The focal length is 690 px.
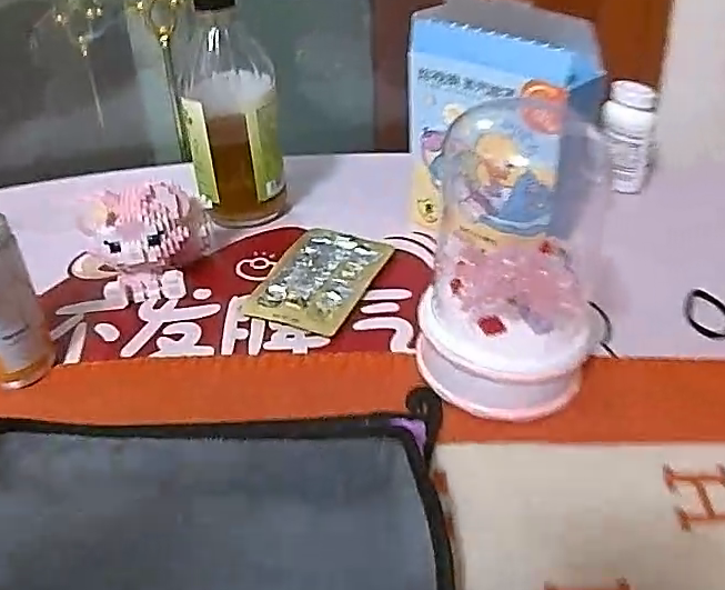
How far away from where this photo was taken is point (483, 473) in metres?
0.357

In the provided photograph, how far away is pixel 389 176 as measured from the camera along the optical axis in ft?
2.069

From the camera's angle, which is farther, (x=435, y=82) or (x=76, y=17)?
(x=76, y=17)

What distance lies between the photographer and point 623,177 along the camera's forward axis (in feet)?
2.001

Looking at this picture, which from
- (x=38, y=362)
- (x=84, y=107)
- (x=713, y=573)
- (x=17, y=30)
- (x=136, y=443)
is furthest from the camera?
(x=84, y=107)

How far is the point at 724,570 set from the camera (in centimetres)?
30.4

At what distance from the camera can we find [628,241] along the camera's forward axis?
1.798 feet

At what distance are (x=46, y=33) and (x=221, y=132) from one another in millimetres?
296

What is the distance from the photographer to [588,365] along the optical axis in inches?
16.74

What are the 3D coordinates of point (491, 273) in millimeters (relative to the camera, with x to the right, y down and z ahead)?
(68, -13, 358)

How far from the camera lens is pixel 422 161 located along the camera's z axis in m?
0.523

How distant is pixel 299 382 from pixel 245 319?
0.253 feet

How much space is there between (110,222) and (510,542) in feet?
1.093

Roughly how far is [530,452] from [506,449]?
0.045 feet

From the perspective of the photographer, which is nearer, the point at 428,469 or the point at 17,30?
the point at 428,469

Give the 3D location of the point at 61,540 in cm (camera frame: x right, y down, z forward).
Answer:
(-15.7, 12.2, 31.1)

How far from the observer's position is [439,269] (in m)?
0.383

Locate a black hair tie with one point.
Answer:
(708, 312)
